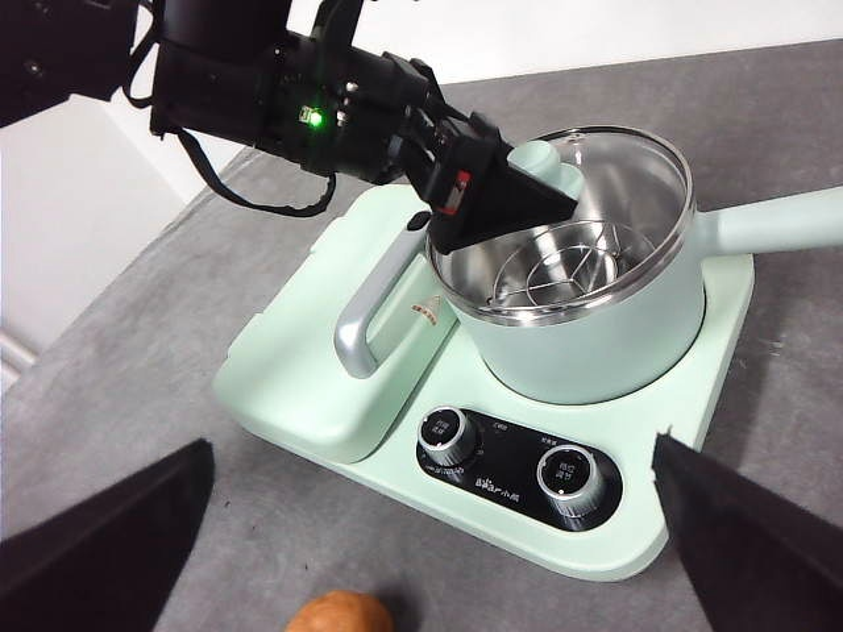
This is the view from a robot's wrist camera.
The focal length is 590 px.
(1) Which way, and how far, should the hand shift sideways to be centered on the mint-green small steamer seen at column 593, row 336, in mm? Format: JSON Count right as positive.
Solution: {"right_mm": 86}
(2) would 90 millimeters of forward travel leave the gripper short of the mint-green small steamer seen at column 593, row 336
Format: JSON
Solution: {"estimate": true}
